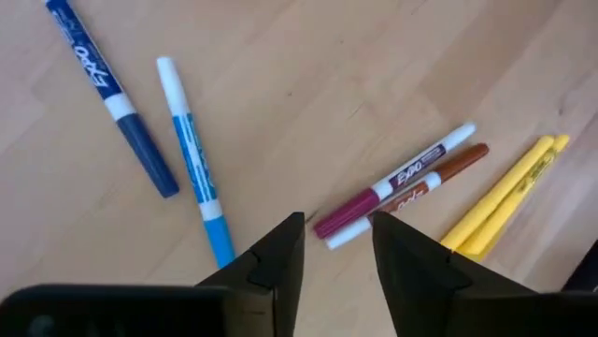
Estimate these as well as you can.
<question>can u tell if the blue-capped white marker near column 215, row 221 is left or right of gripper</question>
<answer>Left</answer>
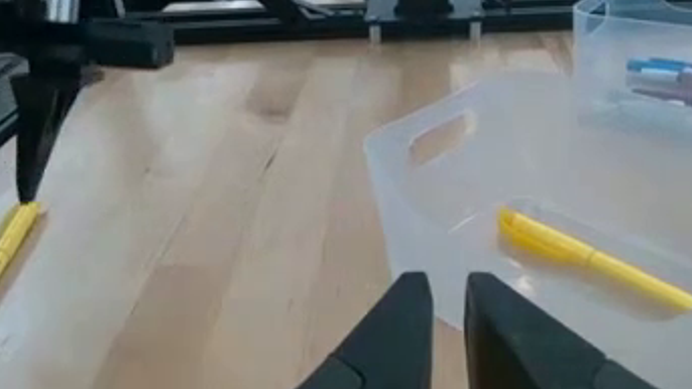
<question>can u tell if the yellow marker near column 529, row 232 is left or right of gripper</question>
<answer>Right</answer>
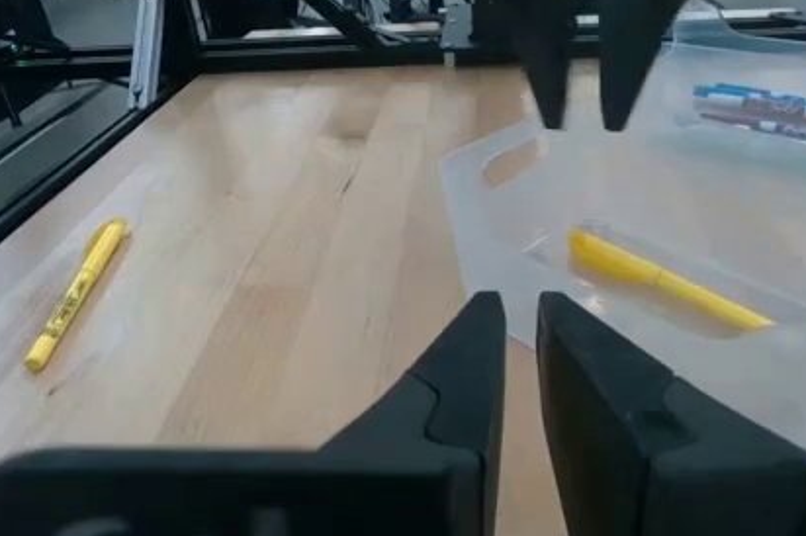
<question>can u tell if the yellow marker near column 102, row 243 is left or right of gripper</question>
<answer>Left</answer>
